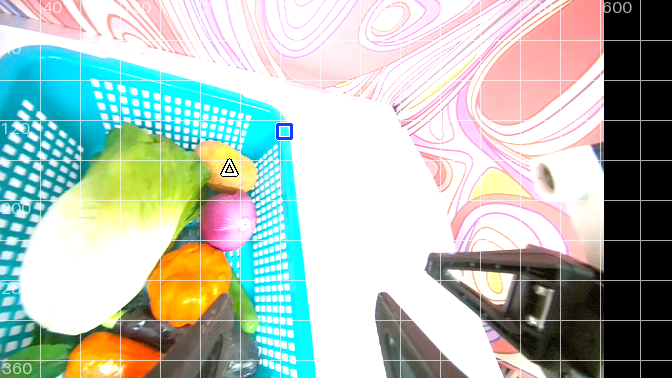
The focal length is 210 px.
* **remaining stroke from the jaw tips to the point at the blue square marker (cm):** 23.3
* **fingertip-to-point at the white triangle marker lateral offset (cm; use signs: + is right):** -9.7
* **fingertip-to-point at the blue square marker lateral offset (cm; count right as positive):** -2.4
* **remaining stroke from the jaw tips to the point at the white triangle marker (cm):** 20.3
